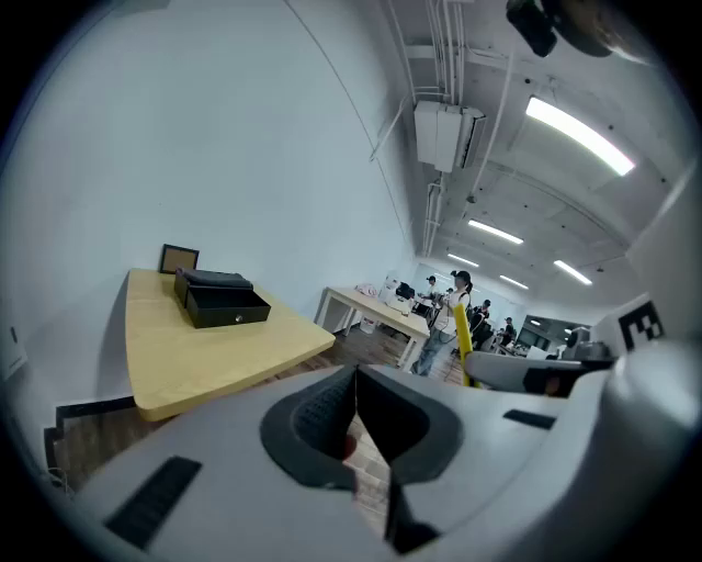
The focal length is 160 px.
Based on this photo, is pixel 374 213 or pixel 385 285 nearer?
pixel 374 213

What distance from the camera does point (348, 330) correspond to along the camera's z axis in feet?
7.834

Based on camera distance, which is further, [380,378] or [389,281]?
[389,281]

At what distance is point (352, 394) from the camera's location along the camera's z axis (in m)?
0.098

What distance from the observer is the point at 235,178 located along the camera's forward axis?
0.571 metres

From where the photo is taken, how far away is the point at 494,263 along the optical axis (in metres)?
4.414

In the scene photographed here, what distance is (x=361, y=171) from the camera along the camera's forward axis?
1352 millimetres

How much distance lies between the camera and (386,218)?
230.0 cm

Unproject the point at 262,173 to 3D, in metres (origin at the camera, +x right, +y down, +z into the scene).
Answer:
(-0.446, -0.529, 0.672)

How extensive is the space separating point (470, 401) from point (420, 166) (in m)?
3.686

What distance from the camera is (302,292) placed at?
1.290 metres

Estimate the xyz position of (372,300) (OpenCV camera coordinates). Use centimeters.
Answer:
(21.5, 21.5, 185.7)

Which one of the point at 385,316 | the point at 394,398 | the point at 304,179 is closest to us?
the point at 394,398

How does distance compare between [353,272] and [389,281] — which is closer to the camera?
[353,272]

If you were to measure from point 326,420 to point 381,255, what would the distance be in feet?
8.793

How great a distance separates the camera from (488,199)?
113.78 inches

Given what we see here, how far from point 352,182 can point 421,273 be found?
4426 millimetres

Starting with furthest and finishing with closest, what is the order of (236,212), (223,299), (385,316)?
(385,316) > (236,212) > (223,299)

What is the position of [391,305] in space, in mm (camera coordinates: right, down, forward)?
(423, 275, 1822)

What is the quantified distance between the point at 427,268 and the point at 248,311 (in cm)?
545.4

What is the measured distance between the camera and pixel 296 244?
3.488 ft

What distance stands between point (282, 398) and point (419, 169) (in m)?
3.709

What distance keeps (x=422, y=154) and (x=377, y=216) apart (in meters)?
1.176
